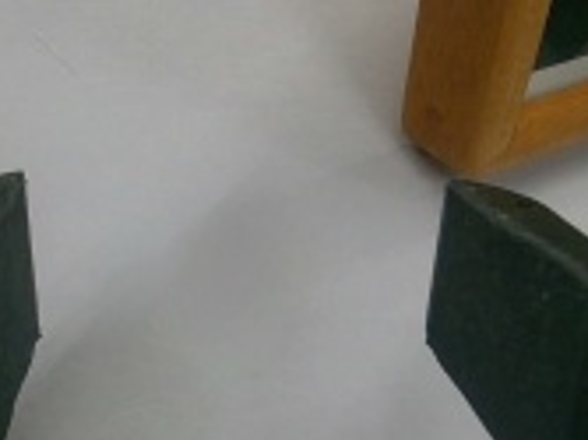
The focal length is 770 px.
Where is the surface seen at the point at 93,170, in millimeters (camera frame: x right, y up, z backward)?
(-39, 10, -146)

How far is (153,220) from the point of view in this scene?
0.144 m

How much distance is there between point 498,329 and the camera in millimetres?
89

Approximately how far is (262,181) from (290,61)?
0.114ft

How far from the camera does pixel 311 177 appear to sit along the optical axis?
0.530ft

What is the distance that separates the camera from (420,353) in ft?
0.484

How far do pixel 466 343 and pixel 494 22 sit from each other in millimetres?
69

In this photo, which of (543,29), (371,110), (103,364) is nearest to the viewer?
(103,364)

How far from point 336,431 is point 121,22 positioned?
9.8cm

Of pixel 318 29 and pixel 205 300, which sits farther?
pixel 318 29

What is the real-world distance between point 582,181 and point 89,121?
112 millimetres

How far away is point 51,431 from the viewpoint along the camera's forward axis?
0.117m

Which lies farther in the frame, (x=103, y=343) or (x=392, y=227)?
(x=392, y=227)

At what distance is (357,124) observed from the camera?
0.174 meters

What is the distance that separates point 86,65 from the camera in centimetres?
15.8

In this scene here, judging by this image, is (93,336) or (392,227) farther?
(392,227)

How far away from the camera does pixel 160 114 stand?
0.158 metres

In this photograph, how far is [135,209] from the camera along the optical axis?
0.144m

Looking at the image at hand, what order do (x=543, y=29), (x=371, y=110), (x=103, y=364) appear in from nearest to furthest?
(x=103, y=364) < (x=543, y=29) < (x=371, y=110)

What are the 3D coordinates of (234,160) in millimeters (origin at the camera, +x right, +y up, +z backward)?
(-13, 12, -158)

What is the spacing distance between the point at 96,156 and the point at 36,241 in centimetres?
2.3

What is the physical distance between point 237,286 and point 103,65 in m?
0.057

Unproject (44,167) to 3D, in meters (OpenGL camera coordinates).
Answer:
(-0.048, 0.010, -0.142)
